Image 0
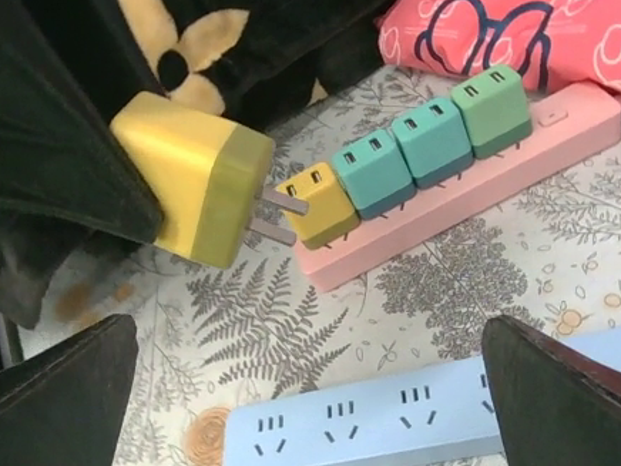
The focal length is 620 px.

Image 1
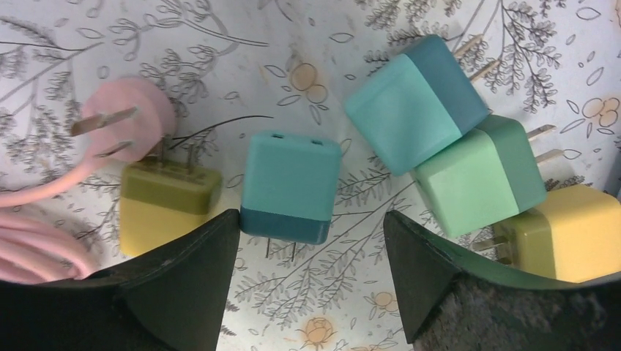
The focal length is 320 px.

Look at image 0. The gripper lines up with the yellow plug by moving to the left.
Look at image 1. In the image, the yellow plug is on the left.
